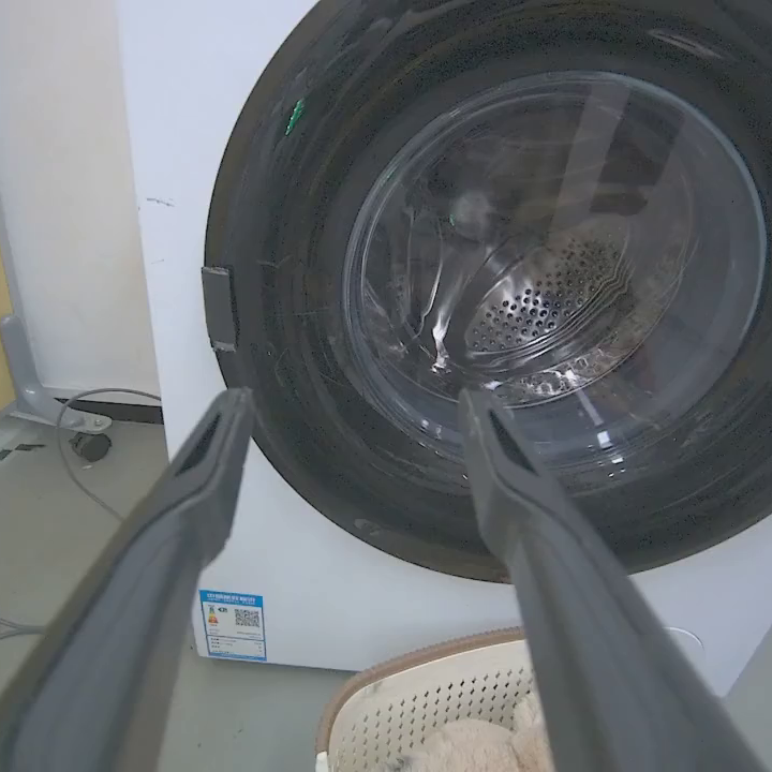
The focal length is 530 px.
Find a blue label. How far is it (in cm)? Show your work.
Location: (228, 609)
Opposite edges: (203, 625), (265, 625)
Size in pixels = 265 − 203 = 62 px
Real size ≈ 7.1 cm
Depth = focal length × real size / size in pixels = 530 × 7.1 / 62 = 60.7 cm
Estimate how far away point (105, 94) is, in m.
0.835
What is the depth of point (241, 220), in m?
0.352
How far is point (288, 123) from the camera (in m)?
0.324
